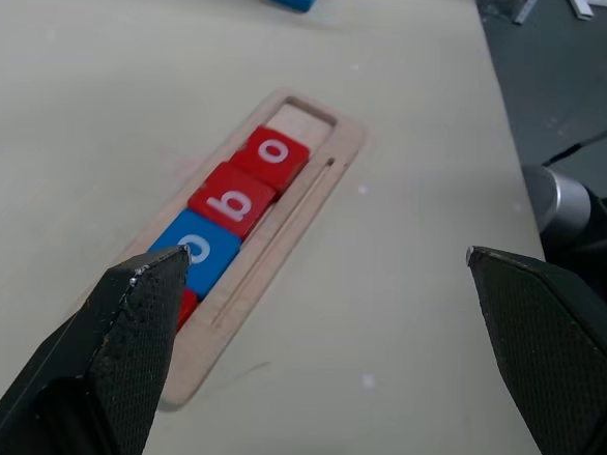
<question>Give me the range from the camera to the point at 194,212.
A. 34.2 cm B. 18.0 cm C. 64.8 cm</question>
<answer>B</answer>
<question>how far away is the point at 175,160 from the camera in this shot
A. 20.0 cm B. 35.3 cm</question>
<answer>A</answer>
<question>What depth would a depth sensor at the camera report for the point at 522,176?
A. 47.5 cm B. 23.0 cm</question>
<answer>B</answer>
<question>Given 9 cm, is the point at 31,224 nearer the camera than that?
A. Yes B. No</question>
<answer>B</answer>
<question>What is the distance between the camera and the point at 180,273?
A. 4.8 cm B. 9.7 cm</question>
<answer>B</answer>
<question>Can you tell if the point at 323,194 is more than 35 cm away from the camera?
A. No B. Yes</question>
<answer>A</answer>
